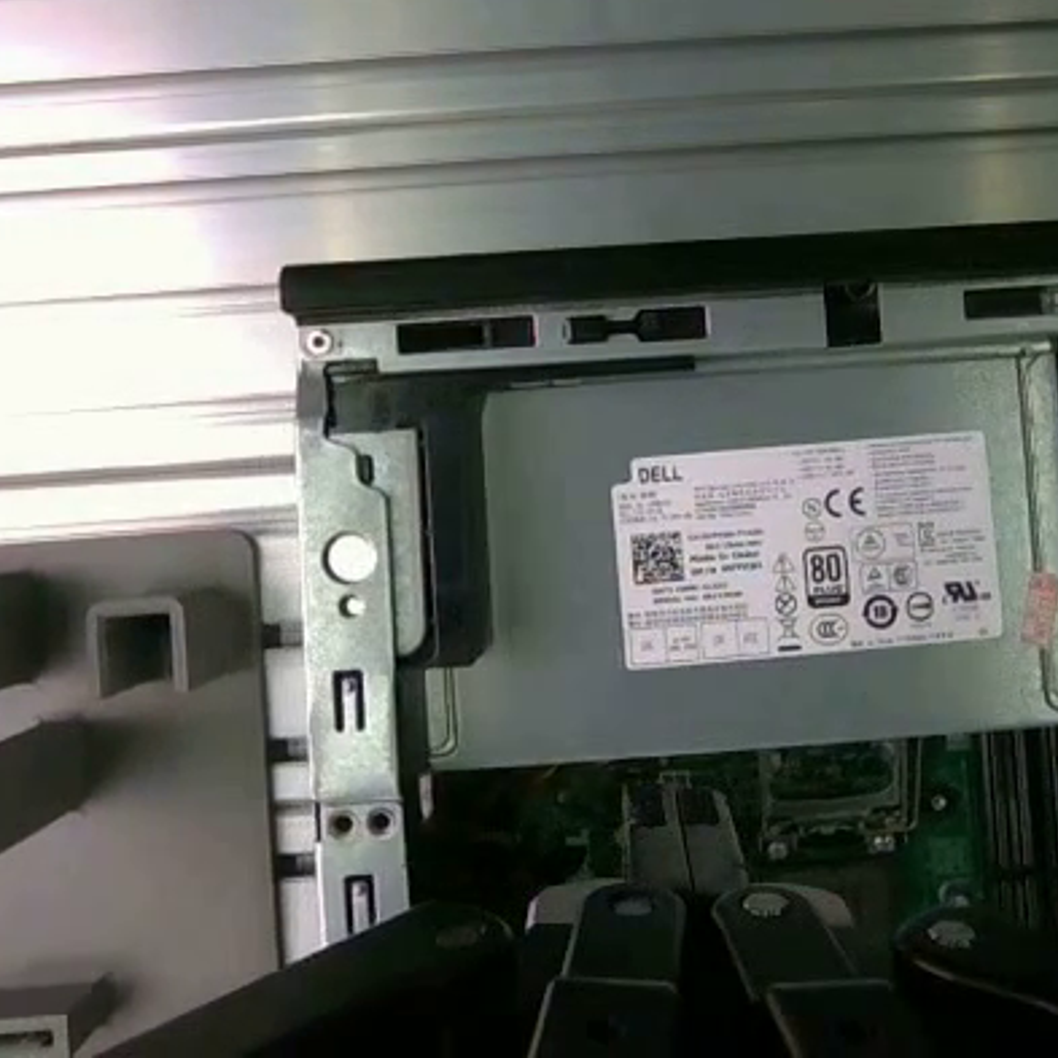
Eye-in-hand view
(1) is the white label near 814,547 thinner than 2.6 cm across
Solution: Nope.
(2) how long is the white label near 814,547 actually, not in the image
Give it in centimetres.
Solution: 7.7 cm.
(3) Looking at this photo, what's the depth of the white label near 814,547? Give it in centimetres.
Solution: 21.7 cm.
